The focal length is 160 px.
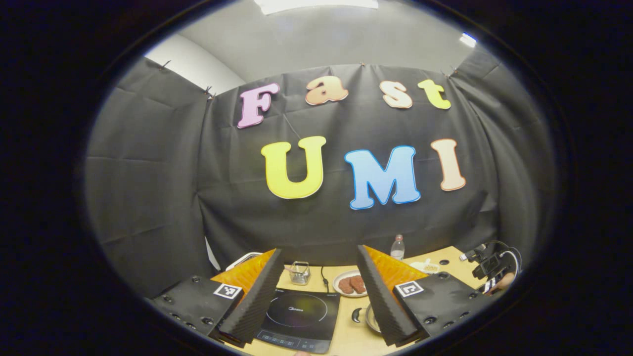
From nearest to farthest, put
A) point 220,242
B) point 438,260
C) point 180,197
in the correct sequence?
1. point 438,260
2. point 180,197
3. point 220,242

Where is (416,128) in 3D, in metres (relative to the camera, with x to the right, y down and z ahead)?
(0.552, -0.325, 0.709)

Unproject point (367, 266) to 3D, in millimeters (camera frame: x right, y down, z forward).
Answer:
(42, 80, 108)

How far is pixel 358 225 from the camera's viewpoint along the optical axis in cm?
73.0

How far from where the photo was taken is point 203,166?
0.88 metres

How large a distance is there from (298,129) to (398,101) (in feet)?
2.12

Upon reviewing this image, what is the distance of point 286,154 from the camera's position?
32.28 inches

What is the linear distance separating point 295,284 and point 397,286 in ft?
2.38

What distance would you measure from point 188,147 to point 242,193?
589 mm

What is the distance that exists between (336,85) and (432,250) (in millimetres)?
1275

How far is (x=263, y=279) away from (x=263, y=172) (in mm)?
784

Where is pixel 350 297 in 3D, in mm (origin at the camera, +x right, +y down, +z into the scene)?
(136, 536, 461)

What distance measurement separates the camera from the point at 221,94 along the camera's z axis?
3.429 ft

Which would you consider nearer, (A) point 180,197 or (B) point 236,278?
(B) point 236,278

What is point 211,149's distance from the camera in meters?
0.90

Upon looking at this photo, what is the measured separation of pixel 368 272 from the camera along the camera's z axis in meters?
0.10

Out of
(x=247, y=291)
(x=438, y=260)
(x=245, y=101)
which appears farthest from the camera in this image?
(x=245, y=101)

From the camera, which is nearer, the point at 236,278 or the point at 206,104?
the point at 236,278

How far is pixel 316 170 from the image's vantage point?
0.78 m

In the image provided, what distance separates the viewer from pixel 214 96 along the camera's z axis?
106.5 cm

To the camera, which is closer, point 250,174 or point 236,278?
point 236,278

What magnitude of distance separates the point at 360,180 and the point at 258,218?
588 mm

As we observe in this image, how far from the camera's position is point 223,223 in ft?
2.72
